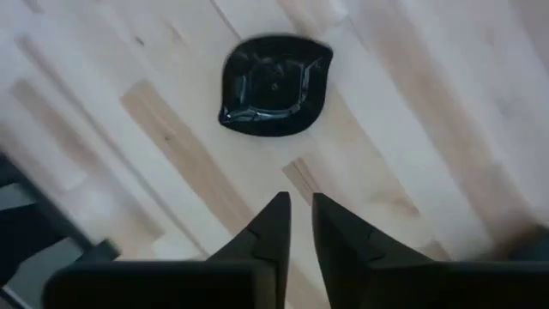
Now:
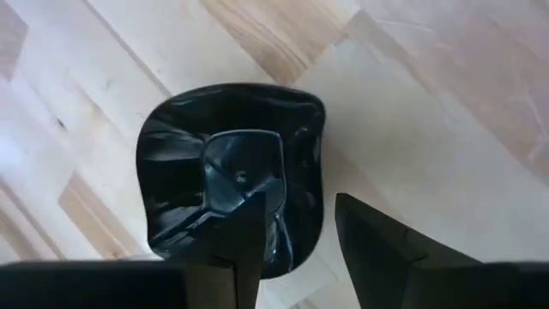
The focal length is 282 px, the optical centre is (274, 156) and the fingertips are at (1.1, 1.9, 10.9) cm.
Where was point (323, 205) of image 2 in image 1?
[321, 109]
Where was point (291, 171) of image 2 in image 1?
[305, 86]
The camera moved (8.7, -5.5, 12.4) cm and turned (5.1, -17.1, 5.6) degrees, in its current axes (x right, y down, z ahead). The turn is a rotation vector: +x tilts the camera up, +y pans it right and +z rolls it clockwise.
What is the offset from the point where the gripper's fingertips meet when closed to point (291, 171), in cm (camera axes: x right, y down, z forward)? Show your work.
Same point in image 1: (305, 86)
Lens distortion: small
Corrected for the turn = (305, 86) rotated by (-5.1, 17.1, -5.6) degrees = (388, 101)
Shift in x = 388 - 291 = 97 px
Pixels from centre = 388 - 274 = 114 px
Depth = (focal length * move right - pixels from centre * move ahead) / shift = (282 * 8.7 - 114 * 12.4) / 97 = (2453.4 - 1413.6) / 97 = 1039.8 / 97 = 10.7 cm
Right of the camera = (x - centre x) * depth / focal length = (291 - 274) * 10.7 / 282 = 0.6 cm
Down from the camera = (y - centre y) * depth / focal length = (171 - 156) * 10.7 / 282 = 0.6 cm
Offset = (right, down, depth) - fingertips = (0.6, 0.6, 10.7) - (1.1, 1.9, 10.9) = (-0.5, -1.3, -0.2) cm
Between the fingers? maybe
